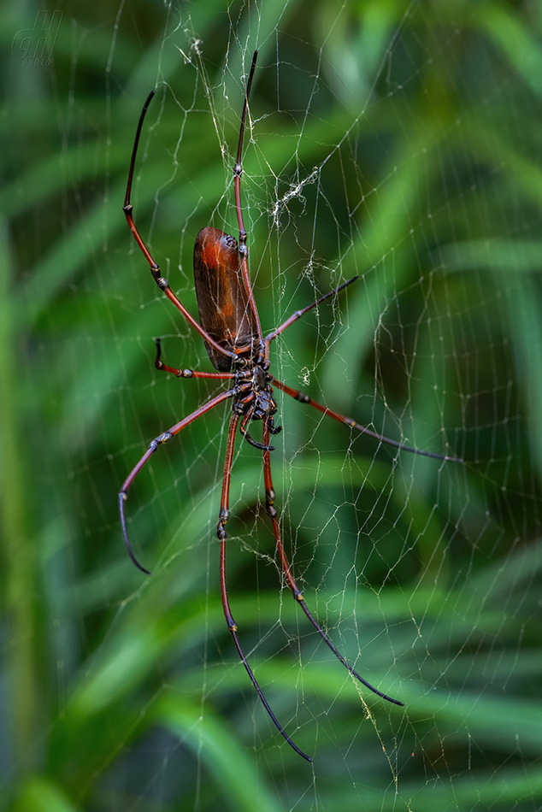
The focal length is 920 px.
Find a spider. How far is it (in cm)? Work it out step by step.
Location: (247, 379)
Opposite edges: (150, 97), (309, 759)
Size in the image = √((309 - 150)² + (759 - 97)²) = 681 px
True size ≈ 15.0 cm
Distance = focal length · true size / size in the image = 920 · 15.0 / 681 = 20.3 cm
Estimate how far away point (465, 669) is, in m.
0.233
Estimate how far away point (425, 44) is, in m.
0.287
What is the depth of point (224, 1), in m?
0.265
